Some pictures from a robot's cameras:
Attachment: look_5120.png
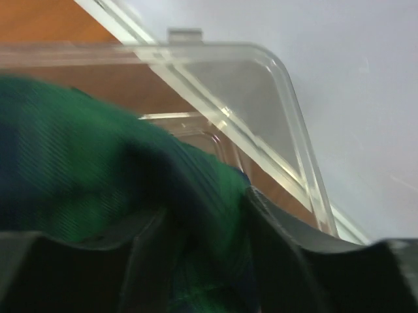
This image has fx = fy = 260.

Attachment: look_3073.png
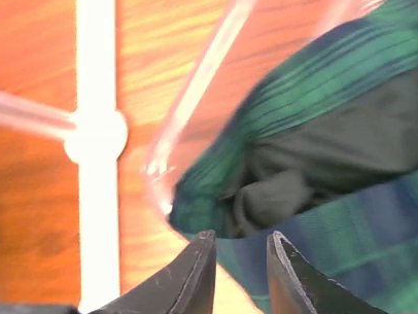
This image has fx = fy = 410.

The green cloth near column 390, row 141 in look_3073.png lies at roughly 24.4 cm from the camera.
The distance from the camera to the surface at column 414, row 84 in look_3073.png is 23.8 cm.
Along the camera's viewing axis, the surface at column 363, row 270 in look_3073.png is 22.0 cm out.
